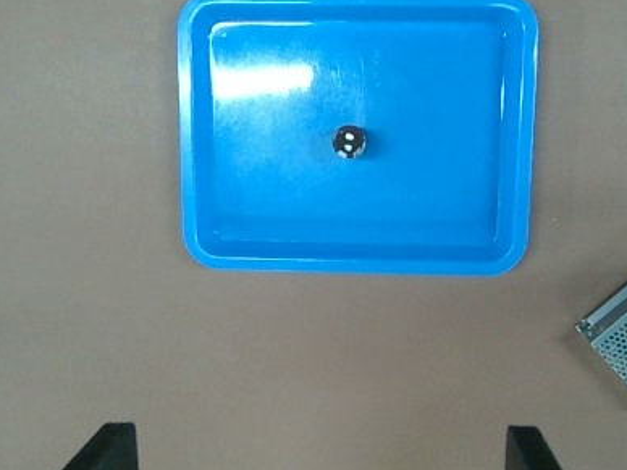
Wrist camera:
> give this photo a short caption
small object in a blue tray
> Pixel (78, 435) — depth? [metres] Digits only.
0.706
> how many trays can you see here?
there's just one tray.
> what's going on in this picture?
a blue tray with a small black and white round object in it sits on a brownish surface, with a perforated metal object at the right edge and two dark gripper tips at the bottom.
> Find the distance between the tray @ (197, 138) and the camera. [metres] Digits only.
0.619
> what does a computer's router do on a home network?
a router passes data between your devices and the internet.
